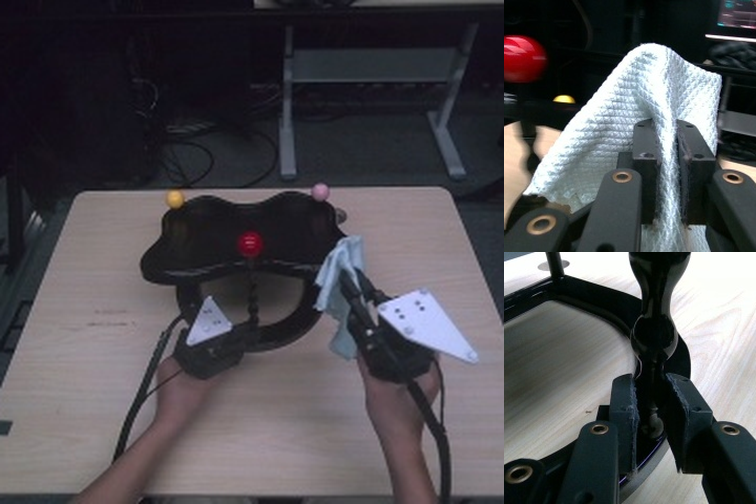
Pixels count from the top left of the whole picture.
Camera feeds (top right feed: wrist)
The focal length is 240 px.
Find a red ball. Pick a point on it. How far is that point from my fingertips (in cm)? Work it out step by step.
Where the fingertips would meet: at (658, 135), depth ≈ 11.2 cm
Red ball: at (516, 57), depth ≈ 14.2 cm
Forward = object depth - fingertip depth = 14.2 - 11.2 = 3.0 cm
Right of the fingertips ≈ -8.2 cm
Down from the fingertips ≈ -4.4 cm
Total distance = √(forward² + right² + down²) = √(3.0² + (-8.2)² + (-4.4)²) = 9.8 cm
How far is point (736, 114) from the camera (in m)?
1.669
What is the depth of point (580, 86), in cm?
149.4
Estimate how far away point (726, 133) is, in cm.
182.6
